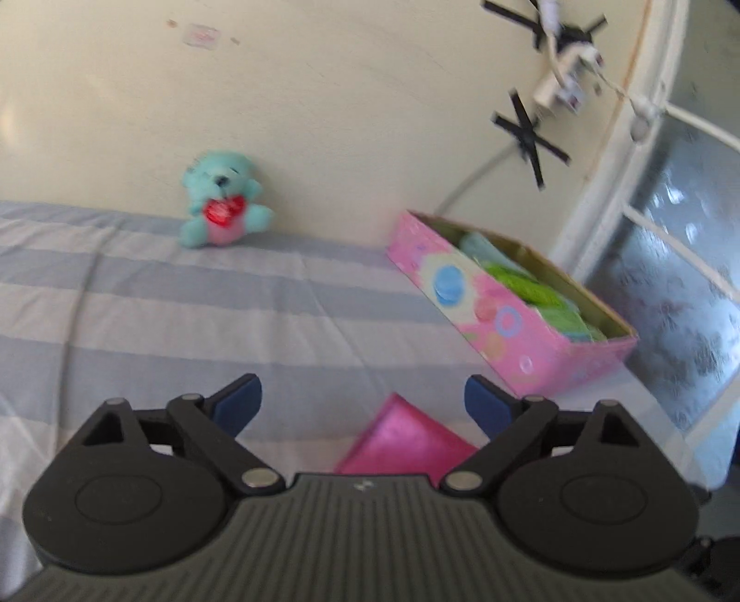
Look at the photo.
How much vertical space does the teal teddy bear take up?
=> 3.3 in.
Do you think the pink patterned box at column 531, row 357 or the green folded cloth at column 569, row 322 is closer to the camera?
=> The pink patterned box.
